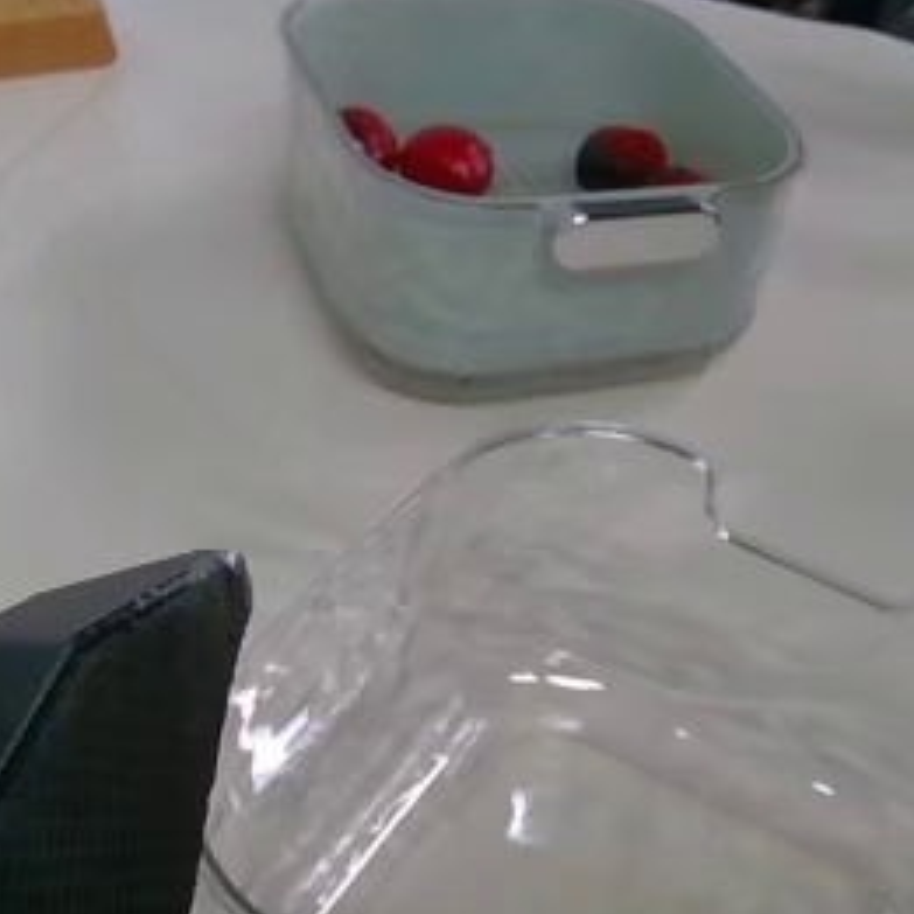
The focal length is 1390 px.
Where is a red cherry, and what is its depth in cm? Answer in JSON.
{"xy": [442, 159], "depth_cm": 44.9}
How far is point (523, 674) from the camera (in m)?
0.344
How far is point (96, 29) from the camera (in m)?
0.553
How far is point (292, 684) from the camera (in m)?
0.296
